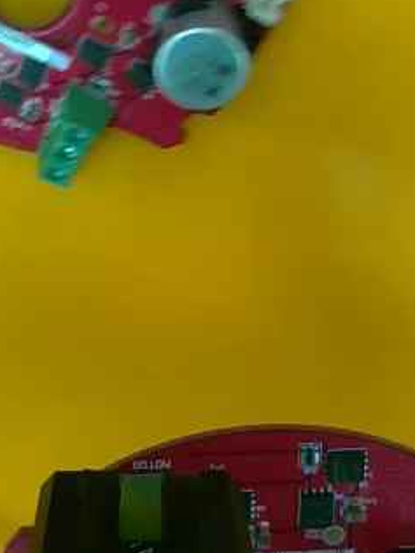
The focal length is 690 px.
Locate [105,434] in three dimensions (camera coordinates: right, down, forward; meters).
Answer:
(-0.029, 0.044, 0.202)

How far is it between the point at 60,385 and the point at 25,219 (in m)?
0.053

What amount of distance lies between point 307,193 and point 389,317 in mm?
44

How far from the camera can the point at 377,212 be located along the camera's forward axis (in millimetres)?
165

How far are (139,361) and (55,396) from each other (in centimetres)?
2.6

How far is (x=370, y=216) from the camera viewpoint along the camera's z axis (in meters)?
0.165

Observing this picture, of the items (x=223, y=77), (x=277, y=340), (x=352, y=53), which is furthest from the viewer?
(x=277, y=340)

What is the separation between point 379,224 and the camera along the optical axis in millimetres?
167

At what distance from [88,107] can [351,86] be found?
0.056 meters

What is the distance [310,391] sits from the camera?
0.645 feet

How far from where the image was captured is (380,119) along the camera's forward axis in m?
0.151

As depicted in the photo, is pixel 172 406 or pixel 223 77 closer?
pixel 223 77

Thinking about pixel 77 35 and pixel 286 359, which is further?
pixel 286 359

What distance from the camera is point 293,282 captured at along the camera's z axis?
17.5cm

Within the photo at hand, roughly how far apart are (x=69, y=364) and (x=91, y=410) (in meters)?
0.017

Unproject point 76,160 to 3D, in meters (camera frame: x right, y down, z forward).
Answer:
(-0.026, -0.023, 0.132)

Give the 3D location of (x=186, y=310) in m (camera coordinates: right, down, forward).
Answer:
(-0.006, 0.008, 0.178)

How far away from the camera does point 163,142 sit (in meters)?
0.145

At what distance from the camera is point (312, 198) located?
0.161 m

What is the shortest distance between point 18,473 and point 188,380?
0.200 feet

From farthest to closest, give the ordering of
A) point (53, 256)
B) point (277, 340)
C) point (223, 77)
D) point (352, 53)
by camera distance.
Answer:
1. point (277, 340)
2. point (53, 256)
3. point (352, 53)
4. point (223, 77)

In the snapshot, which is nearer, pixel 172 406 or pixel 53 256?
pixel 53 256

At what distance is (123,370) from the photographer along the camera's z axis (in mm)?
188
